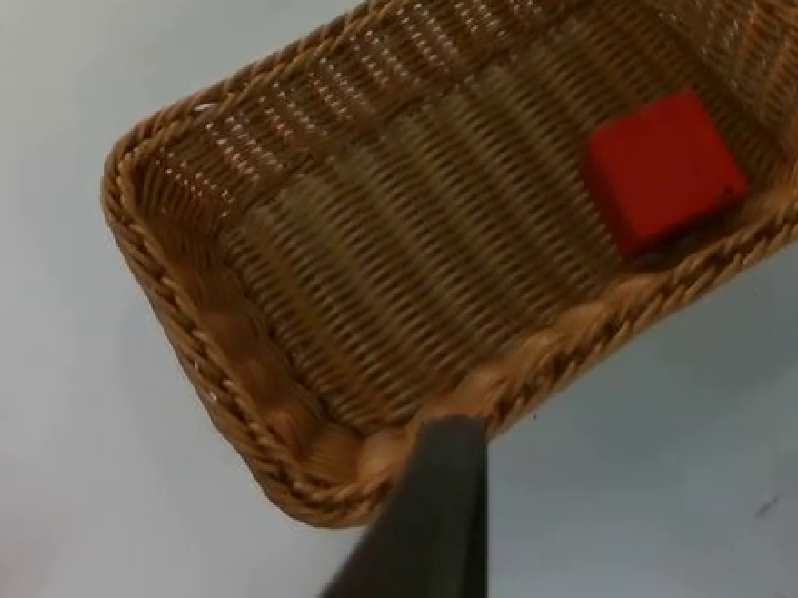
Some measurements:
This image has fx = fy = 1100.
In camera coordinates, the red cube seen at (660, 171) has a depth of 0.442 metres.
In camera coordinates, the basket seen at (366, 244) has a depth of 0.493 metres.
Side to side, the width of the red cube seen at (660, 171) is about 0.058 metres.
